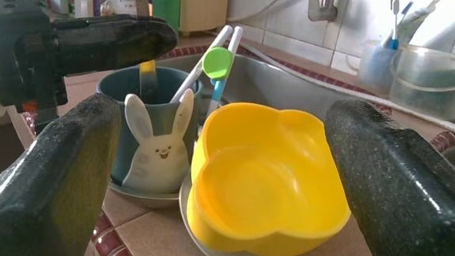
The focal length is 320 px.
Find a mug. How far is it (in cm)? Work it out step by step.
Location: (83, 0)
Edge pixels: (68, 3), (99, 3)
Size in the image = 99 − 68 = 31 px
Actual size ≈ 7.2 cm
Depth = focal length × actual size ÷ size in the image = 320 × 7.2 ÷ 31 = 74.3 cm
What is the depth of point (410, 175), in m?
0.061
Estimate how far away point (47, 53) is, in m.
0.163
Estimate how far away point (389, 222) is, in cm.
6.6
